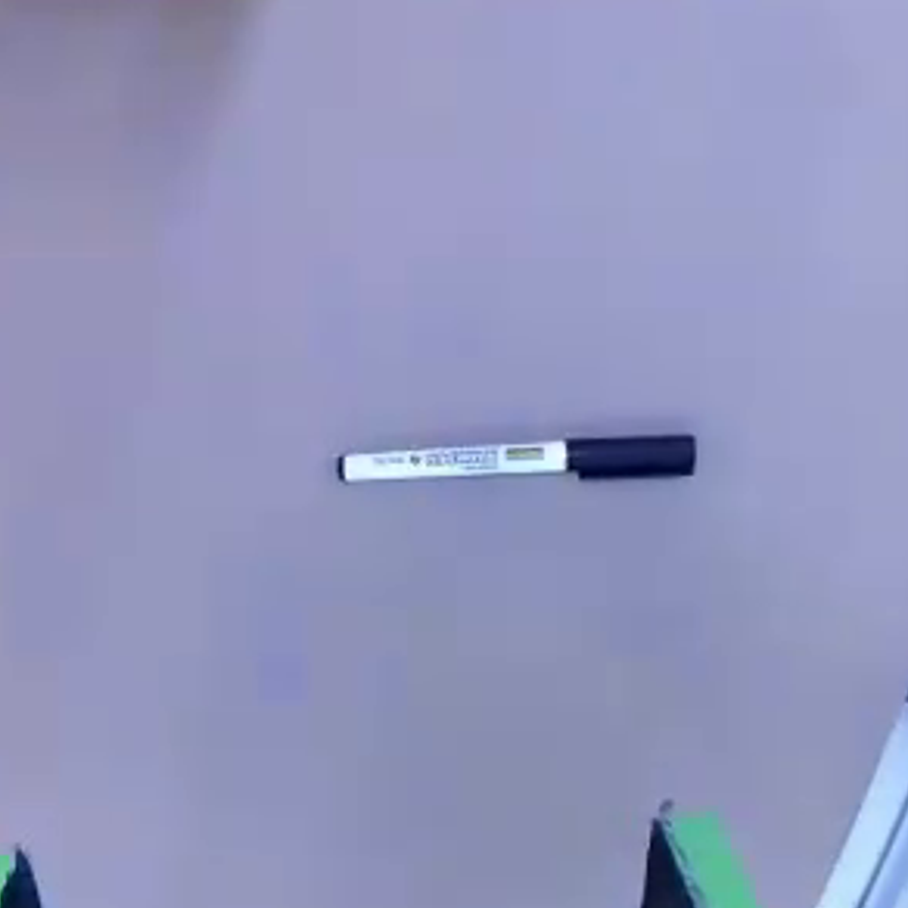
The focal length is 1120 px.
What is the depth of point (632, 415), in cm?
42.1
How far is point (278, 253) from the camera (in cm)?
43.0
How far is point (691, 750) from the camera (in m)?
0.44
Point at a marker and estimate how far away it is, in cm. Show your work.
Location: (629, 458)
Edge pixels: (340, 460), (694, 456)
Size in the image = √((694 - 340)² + (460 - 456)²) = 354 px
Real size ≈ 13.7 cm
Distance from the camera = focal length × real size / size in the image = 1120 × 13.7 / 354 = 43.3 cm
